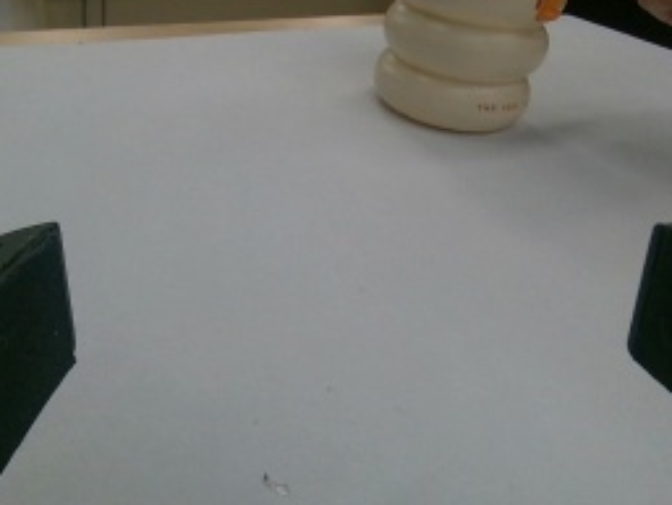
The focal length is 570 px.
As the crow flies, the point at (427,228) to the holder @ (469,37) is 13 cm.
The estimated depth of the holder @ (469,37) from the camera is 33 cm.
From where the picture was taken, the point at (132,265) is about 21 cm away.
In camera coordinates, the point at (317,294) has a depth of 22 cm.
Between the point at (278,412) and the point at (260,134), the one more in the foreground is the point at (278,412).
